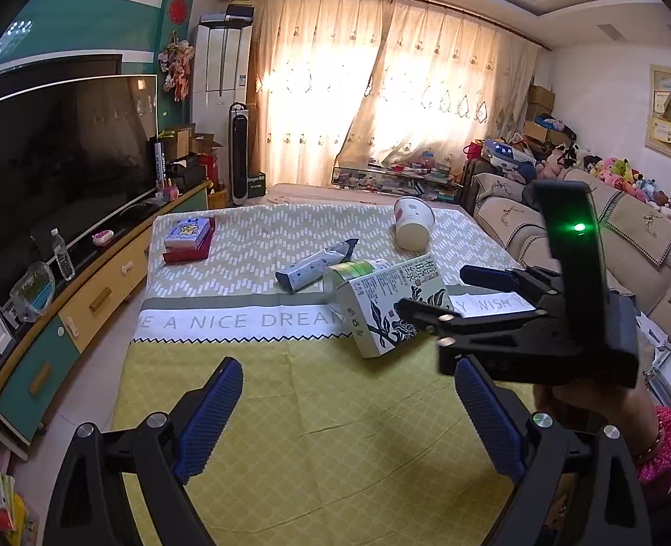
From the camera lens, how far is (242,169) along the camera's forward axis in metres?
2.28

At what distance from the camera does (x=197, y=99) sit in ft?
6.28

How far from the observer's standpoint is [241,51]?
185.0cm

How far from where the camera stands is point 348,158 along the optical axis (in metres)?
2.78

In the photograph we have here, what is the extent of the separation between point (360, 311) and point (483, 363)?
0.13 meters

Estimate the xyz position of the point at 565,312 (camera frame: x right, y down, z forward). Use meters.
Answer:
(0.136, 0.022, 0.127)

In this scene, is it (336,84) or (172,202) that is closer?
(172,202)

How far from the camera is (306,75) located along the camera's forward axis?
2.31 m

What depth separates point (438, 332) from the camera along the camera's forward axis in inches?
6.32

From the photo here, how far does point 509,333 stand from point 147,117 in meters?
2.14

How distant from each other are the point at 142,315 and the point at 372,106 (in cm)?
286.5

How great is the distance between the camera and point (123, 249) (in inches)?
44.68

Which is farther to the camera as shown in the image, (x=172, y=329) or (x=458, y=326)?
(x=172, y=329)

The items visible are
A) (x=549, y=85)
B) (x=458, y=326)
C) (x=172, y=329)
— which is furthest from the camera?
(x=549, y=85)

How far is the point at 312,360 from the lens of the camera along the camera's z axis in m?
0.26

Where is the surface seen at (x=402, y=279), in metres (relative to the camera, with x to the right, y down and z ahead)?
(0.066, 0.006, 0.276)

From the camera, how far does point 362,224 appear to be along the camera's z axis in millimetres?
509

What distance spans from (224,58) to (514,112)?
2.91m

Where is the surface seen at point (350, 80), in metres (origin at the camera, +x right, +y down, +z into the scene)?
(0.129, -1.903, 2.332)

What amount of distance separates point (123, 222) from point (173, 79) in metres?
1.28

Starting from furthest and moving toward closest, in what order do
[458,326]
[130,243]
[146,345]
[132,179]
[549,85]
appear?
[549,85] → [132,179] → [130,243] → [146,345] → [458,326]

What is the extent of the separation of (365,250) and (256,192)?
7.881 feet

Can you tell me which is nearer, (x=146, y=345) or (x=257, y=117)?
(x=146, y=345)
